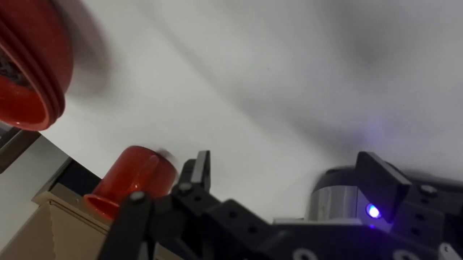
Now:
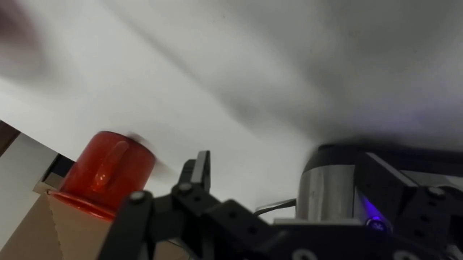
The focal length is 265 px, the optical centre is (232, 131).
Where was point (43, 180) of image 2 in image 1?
[49, 190]
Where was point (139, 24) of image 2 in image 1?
[199, 66]
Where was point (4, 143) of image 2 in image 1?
[19, 150]
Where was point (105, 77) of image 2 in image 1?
[155, 101]
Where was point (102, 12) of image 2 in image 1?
[172, 55]
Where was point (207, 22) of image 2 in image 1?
[254, 70]
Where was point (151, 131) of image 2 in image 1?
[180, 148]
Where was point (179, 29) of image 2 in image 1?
[231, 72]
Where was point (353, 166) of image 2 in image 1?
[355, 187]
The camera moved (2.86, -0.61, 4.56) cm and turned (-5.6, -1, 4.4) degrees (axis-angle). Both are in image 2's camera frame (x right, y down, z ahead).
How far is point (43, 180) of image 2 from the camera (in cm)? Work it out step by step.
In image 1: (49, 190)
Lens distortion: small
Without the rotation = (49, 190) rotated by (5.6, 1, -4.4) degrees = (63, 176)
Parallax in x = 63 - 43 = 20 px
Pixels from centre = 63 - 232 = -169 px
Depth = (focal length * move right - pixels from centre * move ahead) / parallax = (265 * 2.86 - (-169) * 4.56) / 20 = (757.9 - (-770.64)) / 20 = 1528.54 / 20 = 76.4 cm
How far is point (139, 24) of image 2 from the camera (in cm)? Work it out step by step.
In image 1: (199, 66)
Lens distortion: small
Without the rotation = (199, 66) rotated by (5.6, 1, -4.4) degrees = (197, 41)
Parallax in x = 197 - 139 = 58 px
Pixels from centre = 197 - 232 = -35 px
Depth = (focal length * move right - pixels from centre * move ahead) / parallax = (265 * 2.86 - (-35) * 4.56) / 58 = (757.9 - (-159.6)) / 58 = 917.5 / 58 = 15.8 cm
